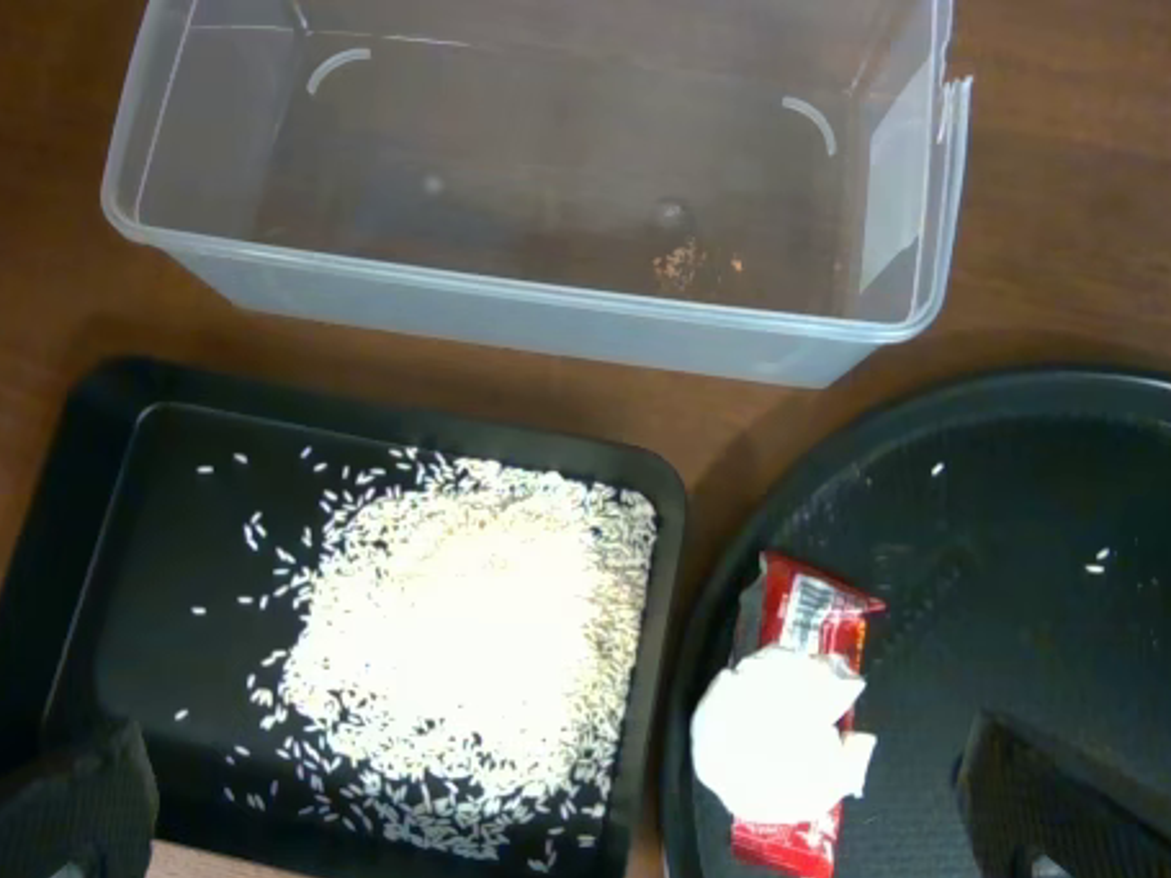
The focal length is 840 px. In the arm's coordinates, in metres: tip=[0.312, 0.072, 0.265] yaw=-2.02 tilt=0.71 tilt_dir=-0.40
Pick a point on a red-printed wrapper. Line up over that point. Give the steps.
Red-printed wrapper: pixel (804, 614)
Going straight down, the gripper lands at: (586, 702)
Gap right in the picture ≈ 0.086 m
Gap up in the picture ≈ 0.035 m
Picture right, in the arm's axes = (cos(yaw), sin(yaw)) = (cos(-2.02), sin(-2.02)) = (-0.434, -0.901)
Picture up, in the arm's axes = (-sin(yaw), cos(yaw)) = (0.901, -0.434)
Move = gap right · picture right + gap up · picture up = 0.086 · (-0.434, -0.901) + 0.035 · (0.901, -0.434) = (-0.006, -0.093) m
Target = tip + move = (0.312, 0.072) + (-0.006, -0.093) = (0.306, -0.021) m
Distance to move = √((-0.006)² + (-0.093)²) = 0.093 m
Lined up to begin with (within 0.02 m)? 0.093 ≥ 0.02, so no
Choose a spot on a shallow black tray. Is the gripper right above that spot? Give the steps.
Shallow black tray: pixel (101, 652)
Going straight down, the gripper lands at: (586, 702)
Gap right in the picture ≈ -0.217 m
Gap up in the picture ≈ 0.019 m
Picture right, in the arm's axes = (cos(yaw), sin(yaw)) = (cos(-2.02), sin(-2.02)) = (-0.434, -0.901)
Picture up, in the arm's axes = (-sin(yaw), cos(yaw)) = (0.901, -0.434)
Move = gap right · picture right + gap up · picture up = -0.217 · (-0.434, -0.901) + 0.019 · (0.901, -0.434) = (0.111, 0.187) m
Target = tip + move = (0.312, 0.072) + (0.111, 0.187) = (0.423, 0.259) m
Distance to move = √(0.111² + 0.187²) = 0.217 m
Lined up (within 0.02 m)? 0.217 ≥ 0.02, so no
